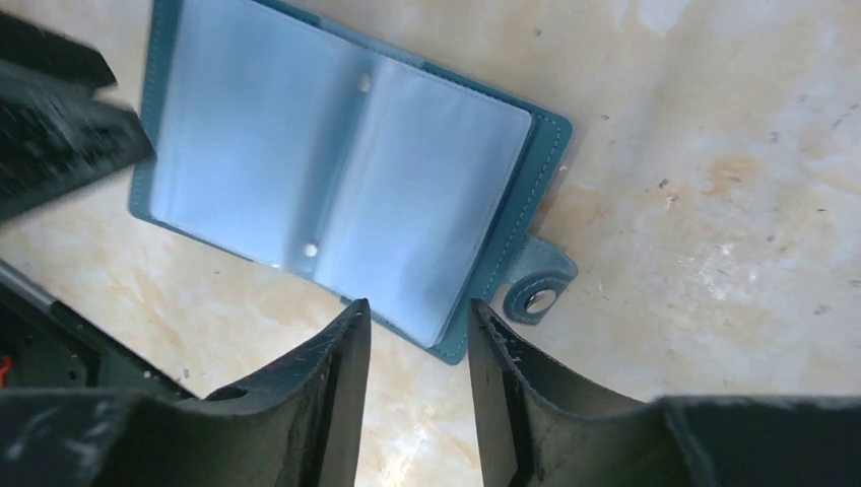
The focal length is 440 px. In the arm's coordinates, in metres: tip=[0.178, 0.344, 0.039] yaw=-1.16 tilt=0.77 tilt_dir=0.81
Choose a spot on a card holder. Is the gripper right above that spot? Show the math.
Card holder: at (353, 167)
Spot straight below the gripper: (438, 292)
Offset right in the image ≈ -0.033 m
Offset up in the image ≈ 0.046 m
Image right, in the arm's axes = (cos(yaw), sin(yaw)) = (cos(-1.16), sin(-1.16)) = (0.399, -0.917)
Image up, in the arm's axes = (-sin(yaw), cos(yaw)) = (0.917, 0.399)
Move = offset right × image right + offset up × image up = -0.033 × (0.399, -0.917) + 0.046 × (0.917, 0.399) = (0.029, 0.049) m
New position = tip + move = (0.178, 0.344) + (0.029, 0.049) = (0.207, 0.393) m
Distance to move = √(0.029² + 0.049²) = 0.057 m
Lined up (within 0.02 m)? 0.057 ≥ 0.02, so no
